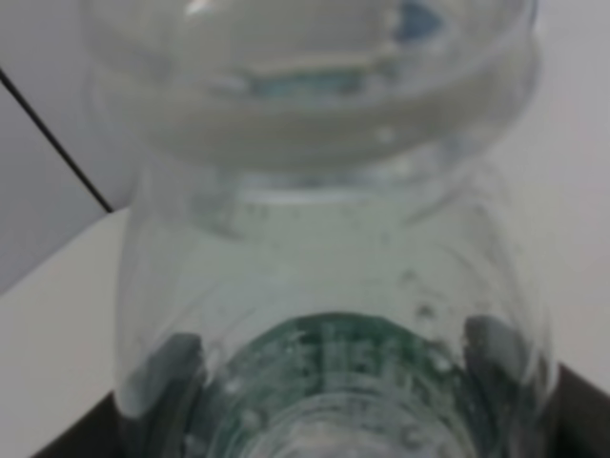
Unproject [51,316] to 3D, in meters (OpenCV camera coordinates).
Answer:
(-0.128, 0.046, 0.298)

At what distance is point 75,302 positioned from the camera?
30.1 centimetres

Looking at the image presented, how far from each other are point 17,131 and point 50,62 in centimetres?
4.1

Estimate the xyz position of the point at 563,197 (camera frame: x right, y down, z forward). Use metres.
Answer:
(0.122, -0.013, 0.274)

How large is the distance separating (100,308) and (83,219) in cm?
8.3

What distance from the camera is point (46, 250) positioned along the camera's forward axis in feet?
1.135

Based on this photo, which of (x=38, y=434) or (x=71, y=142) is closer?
(x=38, y=434)

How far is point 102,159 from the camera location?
1.143ft

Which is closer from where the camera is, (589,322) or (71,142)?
(589,322)

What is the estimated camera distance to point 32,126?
31.9 centimetres

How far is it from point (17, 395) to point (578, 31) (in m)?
0.382

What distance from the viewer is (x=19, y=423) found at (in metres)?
0.250

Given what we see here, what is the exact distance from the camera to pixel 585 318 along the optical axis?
0.733 ft

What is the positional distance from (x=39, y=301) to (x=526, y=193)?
25.5cm

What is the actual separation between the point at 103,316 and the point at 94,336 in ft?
0.040

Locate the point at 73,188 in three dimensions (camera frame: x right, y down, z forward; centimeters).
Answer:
(-13.6, -2.2, 34.6)

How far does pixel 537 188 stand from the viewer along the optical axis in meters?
0.282

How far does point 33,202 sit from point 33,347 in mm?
92

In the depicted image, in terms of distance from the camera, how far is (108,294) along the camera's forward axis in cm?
30.0

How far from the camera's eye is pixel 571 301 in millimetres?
231

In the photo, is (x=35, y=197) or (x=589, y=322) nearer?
(x=589, y=322)
